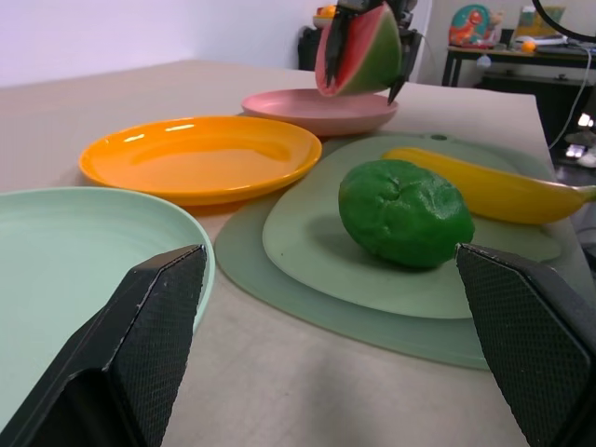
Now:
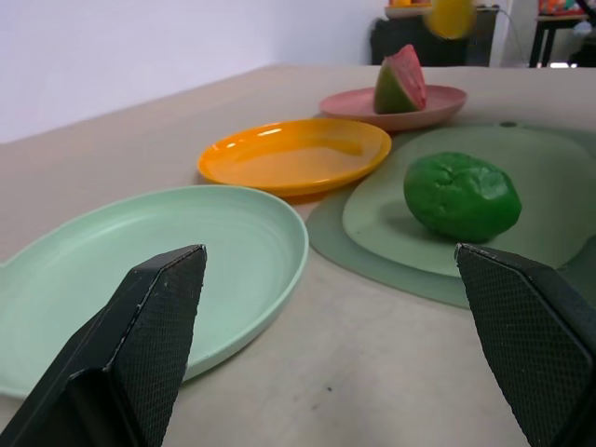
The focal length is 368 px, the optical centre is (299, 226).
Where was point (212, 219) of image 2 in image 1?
[89, 233]
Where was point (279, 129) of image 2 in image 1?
[192, 125]
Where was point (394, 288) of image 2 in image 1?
[327, 332]
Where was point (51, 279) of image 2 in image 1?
out of view
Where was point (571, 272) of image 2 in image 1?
hidden
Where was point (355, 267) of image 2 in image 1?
[277, 303]
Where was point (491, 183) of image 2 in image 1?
[444, 200]
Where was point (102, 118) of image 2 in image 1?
out of view
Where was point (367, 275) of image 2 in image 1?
[292, 314]
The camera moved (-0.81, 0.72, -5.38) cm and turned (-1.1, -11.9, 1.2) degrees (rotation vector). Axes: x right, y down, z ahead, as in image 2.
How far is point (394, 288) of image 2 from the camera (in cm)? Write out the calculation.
In image 1: (327, 332)
Lens distortion: small
With the camera's turn undone = (327, 332) rotated by (1.1, 11.9, -1.2) degrees = (408, 327)
Shift in y = 327 - 288 = 39 px
Pixels from centre = 327 - 226 = 101 px
Depth = (focal length · move down - pixels from centre · move ahead) / shift = (368 · 0.72 - 101 · (-5.38)) / 39 = (264.96 - (-543.38)) / 39 = 808.34 / 39 = 20.7 cm
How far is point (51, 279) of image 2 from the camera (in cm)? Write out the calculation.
In image 1: out of view, so can't triangulate
Depth ≈ 23.7 cm
